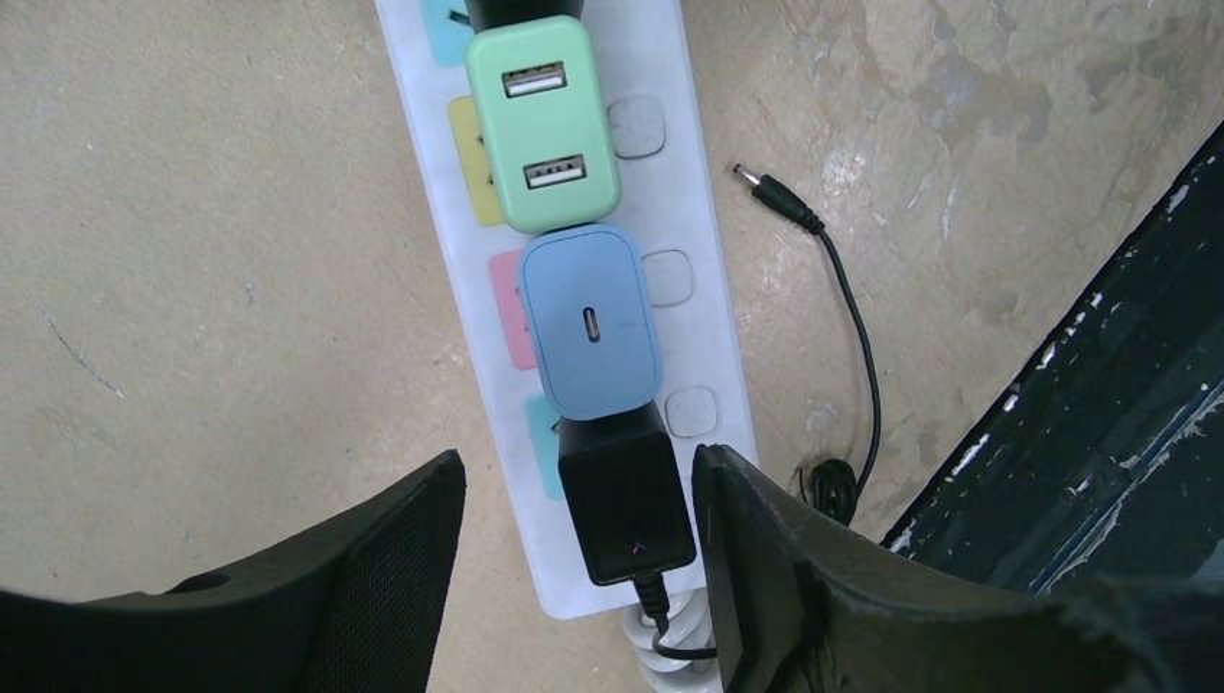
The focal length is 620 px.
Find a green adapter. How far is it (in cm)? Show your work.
Position in the image: (543, 127)
Edges: (479, 139), (606, 111)
Size in the image = √((606 − 479)² + (139 − 111)²) = 130 px
Actual size ≈ 2.6 cm
Distance = focal length × actual size / size in the image = 620 × 2.6 / 130 = 12.4 cm
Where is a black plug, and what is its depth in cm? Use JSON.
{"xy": [624, 498], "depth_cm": 13.9}
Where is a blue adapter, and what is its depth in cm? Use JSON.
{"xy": [592, 318], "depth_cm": 13.9}
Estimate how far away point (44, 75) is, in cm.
17.9
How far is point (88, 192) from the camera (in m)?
0.187
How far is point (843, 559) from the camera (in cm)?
8.6
